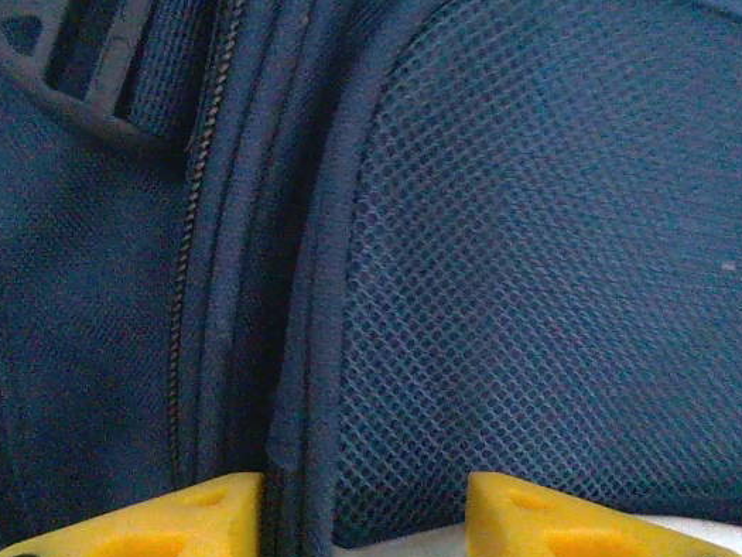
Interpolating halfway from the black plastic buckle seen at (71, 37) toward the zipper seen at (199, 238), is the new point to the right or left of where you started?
right
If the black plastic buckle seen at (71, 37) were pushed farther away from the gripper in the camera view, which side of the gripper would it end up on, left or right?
left
